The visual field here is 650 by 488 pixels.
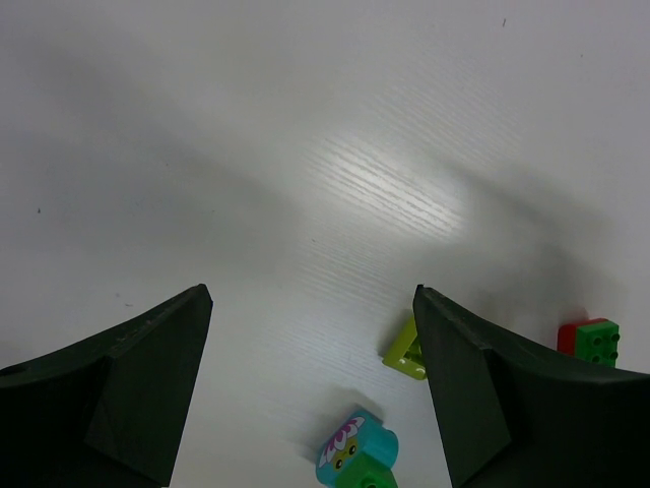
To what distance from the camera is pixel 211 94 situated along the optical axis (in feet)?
0.800

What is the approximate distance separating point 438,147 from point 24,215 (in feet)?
0.886

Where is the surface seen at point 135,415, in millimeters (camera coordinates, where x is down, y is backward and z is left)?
(40, -92, 45)

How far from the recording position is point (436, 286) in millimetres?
305

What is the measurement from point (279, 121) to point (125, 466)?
21.1 centimetres

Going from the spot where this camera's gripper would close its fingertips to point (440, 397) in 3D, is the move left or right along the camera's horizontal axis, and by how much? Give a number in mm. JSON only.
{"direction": "right", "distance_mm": 40}

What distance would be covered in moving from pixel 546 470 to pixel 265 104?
0.236 m

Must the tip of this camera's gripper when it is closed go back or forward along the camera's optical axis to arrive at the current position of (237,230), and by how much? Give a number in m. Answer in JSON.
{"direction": "forward", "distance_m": 0.118}

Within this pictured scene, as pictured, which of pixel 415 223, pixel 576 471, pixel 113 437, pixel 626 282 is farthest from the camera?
pixel 626 282

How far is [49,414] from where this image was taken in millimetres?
64

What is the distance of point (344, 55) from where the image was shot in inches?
9.91

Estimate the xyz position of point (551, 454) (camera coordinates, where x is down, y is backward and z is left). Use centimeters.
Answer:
(3.4, -6.3, -3.6)

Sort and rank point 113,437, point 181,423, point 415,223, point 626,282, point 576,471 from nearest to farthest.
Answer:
1. point 576,471
2. point 113,437
3. point 181,423
4. point 415,223
5. point 626,282

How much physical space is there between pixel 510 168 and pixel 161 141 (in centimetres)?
24.1

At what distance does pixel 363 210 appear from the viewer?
0.279m

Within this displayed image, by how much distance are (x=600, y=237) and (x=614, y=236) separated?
0.044 ft

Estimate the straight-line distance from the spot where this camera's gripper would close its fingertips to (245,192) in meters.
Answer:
0.134

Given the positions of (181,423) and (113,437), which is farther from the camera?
(181,423)

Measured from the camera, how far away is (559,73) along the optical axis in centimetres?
28.0

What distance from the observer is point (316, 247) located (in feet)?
0.919

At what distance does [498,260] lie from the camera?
1.013 ft

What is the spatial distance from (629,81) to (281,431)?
37.3cm

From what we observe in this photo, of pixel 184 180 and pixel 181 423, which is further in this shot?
pixel 184 180

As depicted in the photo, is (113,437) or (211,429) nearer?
(113,437)

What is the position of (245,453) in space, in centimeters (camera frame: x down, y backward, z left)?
(16.5, -31.2, 6.6)

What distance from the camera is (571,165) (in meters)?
0.299

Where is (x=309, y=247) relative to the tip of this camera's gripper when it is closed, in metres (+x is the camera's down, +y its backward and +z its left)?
(-0.016, -0.130, 0.007)
